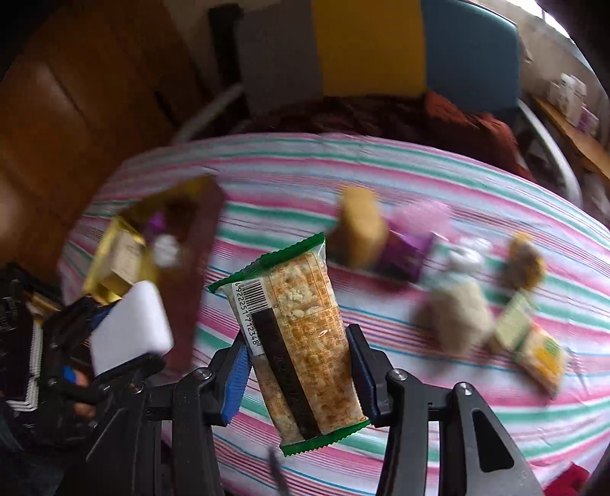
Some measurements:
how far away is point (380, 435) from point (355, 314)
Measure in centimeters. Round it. A straight line from point (355, 314) to point (380, 435) would be 12 cm long.
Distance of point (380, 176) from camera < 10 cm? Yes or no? No
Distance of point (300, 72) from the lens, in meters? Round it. Seen from the camera, point (300, 72) lies at a depth of 0.68 m.
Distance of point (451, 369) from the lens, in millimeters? Relative to the camera, point (451, 369) sits at a depth of 169 mm.
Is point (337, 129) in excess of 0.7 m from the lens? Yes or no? No
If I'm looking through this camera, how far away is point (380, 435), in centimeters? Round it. The distance from the camera to point (380, 435) is 16 cm.
